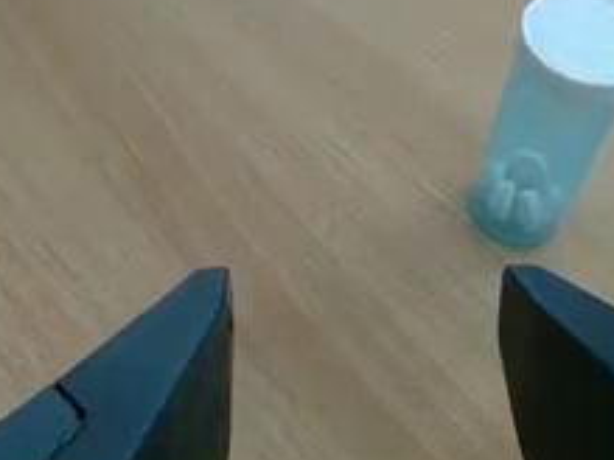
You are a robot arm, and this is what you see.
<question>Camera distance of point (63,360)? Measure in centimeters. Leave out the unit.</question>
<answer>20</answer>
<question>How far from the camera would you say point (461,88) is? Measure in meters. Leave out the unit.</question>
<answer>0.24</answer>
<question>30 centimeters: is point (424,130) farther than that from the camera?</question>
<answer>No.</answer>
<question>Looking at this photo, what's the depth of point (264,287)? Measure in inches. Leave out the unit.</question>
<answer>8</answer>
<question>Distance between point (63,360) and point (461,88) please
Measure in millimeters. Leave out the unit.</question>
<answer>124</answer>
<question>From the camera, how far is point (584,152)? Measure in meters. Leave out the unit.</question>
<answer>0.19</answer>
